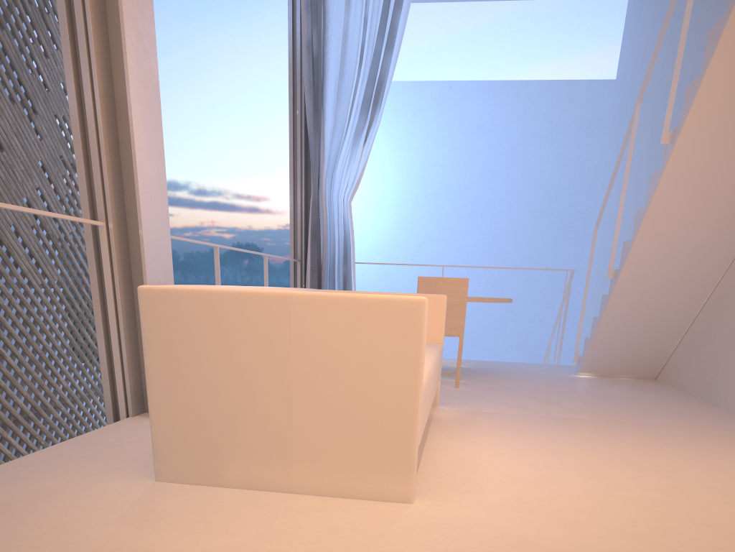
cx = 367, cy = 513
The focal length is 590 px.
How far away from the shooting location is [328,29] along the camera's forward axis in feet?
9.33

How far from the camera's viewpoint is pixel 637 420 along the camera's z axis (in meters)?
1.88

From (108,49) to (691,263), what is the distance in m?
1.96

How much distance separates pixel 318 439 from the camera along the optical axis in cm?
104

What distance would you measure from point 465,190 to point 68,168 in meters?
6.10

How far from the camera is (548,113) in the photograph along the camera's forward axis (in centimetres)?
796

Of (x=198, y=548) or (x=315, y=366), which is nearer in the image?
(x=198, y=548)

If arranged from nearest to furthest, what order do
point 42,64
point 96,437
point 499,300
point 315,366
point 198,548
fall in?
point 198,548 < point 315,366 < point 96,437 < point 499,300 < point 42,64

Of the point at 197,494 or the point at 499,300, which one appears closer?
the point at 197,494

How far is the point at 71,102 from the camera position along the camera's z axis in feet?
4.54

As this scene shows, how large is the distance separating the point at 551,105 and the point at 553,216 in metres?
1.35

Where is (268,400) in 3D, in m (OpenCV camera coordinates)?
(-0.17, -0.20, 1.03)

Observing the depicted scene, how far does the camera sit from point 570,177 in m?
8.17

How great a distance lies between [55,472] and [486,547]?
2.76ft

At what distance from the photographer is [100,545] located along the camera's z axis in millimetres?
845

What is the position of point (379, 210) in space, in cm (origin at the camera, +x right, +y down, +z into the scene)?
(17, -445, 868)

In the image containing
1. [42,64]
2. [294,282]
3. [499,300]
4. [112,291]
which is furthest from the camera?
[42,64]

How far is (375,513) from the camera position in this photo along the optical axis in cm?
101

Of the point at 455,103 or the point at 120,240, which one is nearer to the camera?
the point at 120,240

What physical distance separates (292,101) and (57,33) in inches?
78.3

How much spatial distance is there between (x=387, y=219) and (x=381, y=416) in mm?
8759

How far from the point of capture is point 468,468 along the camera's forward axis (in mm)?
1290

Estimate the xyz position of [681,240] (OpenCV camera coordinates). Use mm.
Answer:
(1098, -955, 2066)
